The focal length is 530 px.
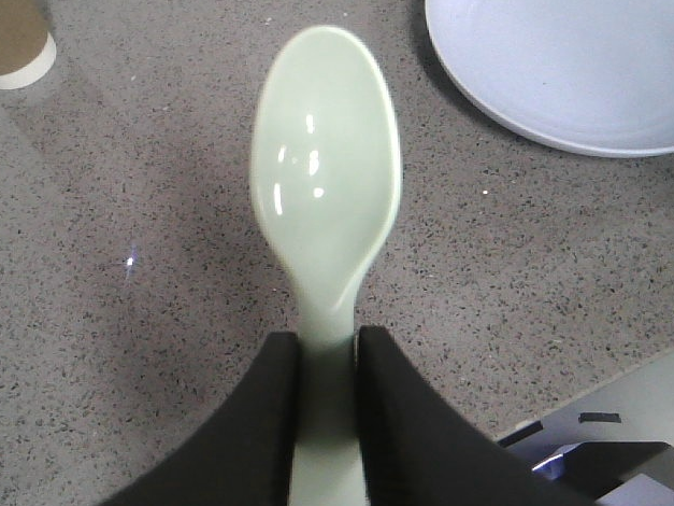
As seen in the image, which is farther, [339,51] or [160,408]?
[160,408]

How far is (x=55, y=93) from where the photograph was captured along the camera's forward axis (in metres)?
0.37

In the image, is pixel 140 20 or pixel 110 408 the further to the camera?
pixel 140 20

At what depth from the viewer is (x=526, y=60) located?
346 millimetres

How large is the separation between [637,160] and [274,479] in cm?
32.5

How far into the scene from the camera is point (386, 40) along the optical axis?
370 mm

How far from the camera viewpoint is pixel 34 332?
1.005 ft

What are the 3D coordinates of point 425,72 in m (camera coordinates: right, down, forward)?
(0.060, -0.122, 0.359)

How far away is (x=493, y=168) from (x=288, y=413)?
0.872 feet

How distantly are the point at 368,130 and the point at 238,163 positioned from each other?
0.23 meters

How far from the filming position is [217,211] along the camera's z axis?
0.33 metres

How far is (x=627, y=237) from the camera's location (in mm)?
305

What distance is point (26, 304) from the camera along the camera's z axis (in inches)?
12.32

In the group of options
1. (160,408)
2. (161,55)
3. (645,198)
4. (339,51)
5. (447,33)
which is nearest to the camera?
(339,51)

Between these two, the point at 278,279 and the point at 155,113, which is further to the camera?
the point at 155,113

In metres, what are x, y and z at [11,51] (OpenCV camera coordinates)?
(-0.219, -0.136, 0.349)

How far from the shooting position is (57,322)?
0.31 metres

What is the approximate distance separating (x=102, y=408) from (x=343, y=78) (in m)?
0.24

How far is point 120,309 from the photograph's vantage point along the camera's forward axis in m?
0.31

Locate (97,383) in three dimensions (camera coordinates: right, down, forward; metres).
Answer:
(-0.131, 0.071, 0.293)

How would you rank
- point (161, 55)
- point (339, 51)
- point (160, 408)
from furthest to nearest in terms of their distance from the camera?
point (161, 55), point (160, 408), point (339, 51)

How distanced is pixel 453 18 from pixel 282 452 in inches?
13.63

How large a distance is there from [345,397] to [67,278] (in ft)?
0.86
